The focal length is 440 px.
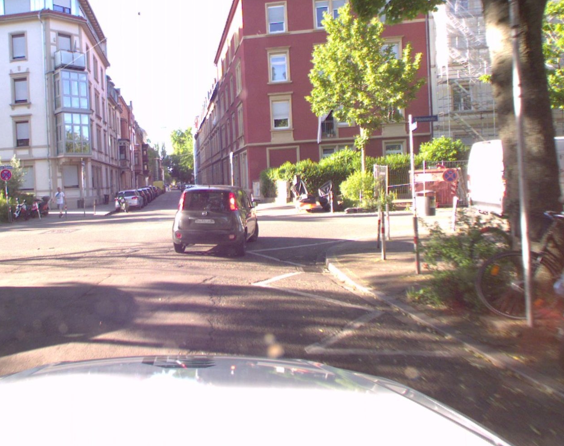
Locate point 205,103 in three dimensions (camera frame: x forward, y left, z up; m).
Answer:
(64.50, 11.51, 17.86)

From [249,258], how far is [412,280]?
3.46 m

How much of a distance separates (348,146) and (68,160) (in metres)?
20.2

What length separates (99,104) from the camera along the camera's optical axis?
37.9 meters

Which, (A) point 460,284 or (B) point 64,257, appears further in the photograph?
(B) point 64,257

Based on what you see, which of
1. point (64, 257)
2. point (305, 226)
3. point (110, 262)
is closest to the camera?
point (110, 262)

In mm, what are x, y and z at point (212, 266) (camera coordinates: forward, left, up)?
(8348, 1332, -812)

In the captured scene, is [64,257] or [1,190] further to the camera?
[1,190]

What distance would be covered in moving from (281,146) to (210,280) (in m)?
24.5

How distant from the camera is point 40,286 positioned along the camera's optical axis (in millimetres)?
6329

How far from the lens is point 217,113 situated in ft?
162

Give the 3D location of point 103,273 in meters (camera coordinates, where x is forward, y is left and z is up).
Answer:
(7.31, 3.12, -0.90)

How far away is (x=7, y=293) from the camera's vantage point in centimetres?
595

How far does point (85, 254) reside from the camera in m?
9.54

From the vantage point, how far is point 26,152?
29.1 metres

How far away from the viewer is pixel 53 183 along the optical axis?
29487 mm

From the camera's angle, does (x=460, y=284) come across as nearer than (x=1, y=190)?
Yes

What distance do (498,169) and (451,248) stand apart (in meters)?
9.65

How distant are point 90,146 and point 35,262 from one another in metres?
24.5

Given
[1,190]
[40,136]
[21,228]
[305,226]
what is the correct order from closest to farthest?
[305,226] → [21,228] → [1,190] → [40,136]

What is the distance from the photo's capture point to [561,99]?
76.5 feet

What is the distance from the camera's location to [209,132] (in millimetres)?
59459

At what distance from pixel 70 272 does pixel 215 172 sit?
49231 millimetres
